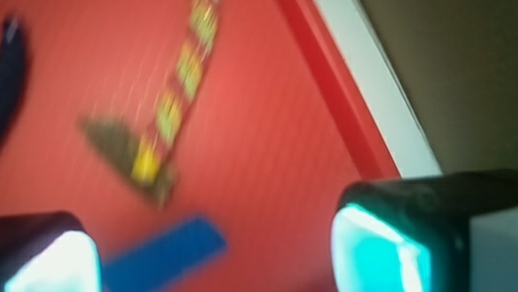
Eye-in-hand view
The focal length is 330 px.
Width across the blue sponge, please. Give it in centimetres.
3.0

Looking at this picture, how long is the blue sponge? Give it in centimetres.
7.5

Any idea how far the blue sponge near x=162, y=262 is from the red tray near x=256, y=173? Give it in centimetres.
8.0

